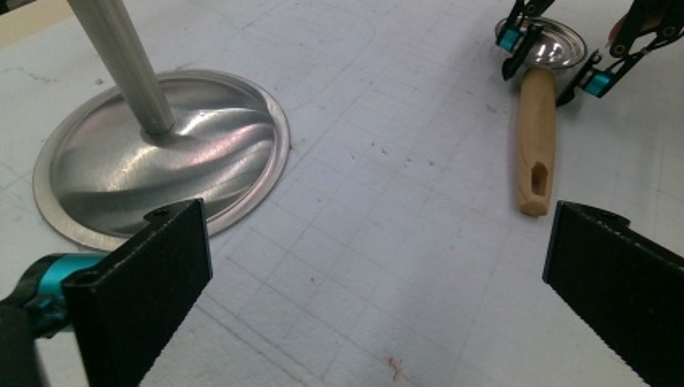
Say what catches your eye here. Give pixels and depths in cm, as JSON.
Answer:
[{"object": "ladle", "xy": [536, 137], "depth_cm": 21.3}]

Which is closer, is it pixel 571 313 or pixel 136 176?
pixel 571 313

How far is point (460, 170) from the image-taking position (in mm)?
218

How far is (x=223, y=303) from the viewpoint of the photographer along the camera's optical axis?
0.543 feet

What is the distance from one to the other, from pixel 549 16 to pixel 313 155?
0.928ft

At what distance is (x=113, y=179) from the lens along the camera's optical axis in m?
0.199

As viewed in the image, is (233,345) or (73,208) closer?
(233,345)

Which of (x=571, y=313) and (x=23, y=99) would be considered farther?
(x=23, y=99)

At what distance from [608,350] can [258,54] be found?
288 mm

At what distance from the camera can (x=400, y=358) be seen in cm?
15.5

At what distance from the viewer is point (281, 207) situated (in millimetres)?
197

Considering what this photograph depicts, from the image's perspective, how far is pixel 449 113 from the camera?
24.7 cm

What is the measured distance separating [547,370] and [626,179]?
14.0 cm

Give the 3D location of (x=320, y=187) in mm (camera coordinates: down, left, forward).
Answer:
(-3, 13, 206)

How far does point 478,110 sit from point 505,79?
0.128ft

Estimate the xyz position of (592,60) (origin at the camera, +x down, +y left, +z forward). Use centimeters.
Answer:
(-8.6, -16.1, 22.3)

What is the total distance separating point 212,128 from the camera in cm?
22.3

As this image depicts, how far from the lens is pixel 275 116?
234 millimetres
